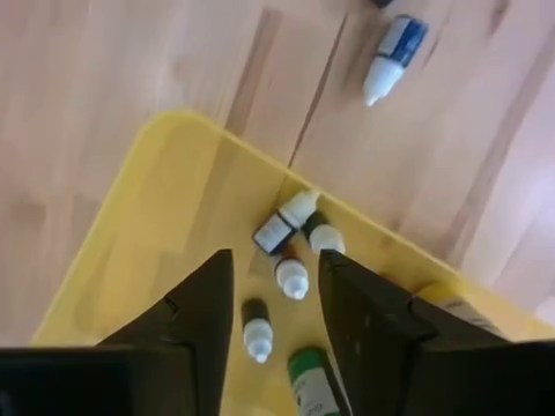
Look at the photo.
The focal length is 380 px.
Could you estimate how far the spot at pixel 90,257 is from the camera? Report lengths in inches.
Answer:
9.0 inches
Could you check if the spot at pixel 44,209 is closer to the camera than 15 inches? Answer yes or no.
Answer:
yes
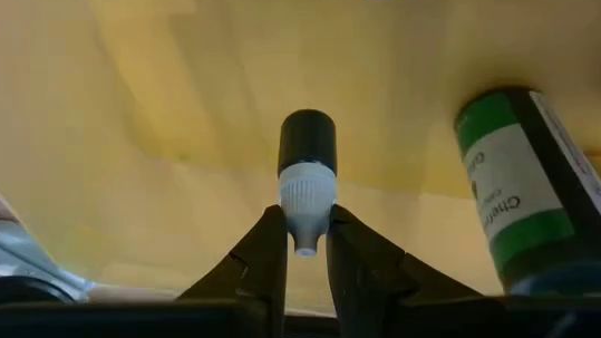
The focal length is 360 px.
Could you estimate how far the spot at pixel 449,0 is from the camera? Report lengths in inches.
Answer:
4.8 inches
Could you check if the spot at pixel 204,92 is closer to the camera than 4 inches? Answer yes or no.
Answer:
no
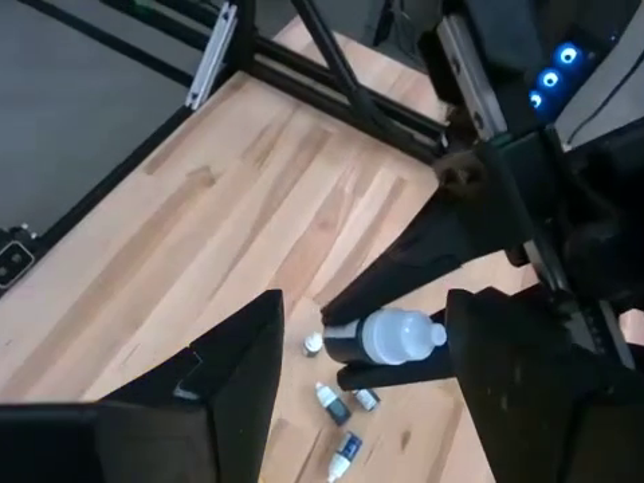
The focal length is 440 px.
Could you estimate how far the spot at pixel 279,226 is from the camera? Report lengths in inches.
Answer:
22.2 inches
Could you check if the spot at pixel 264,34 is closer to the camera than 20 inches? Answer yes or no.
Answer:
no
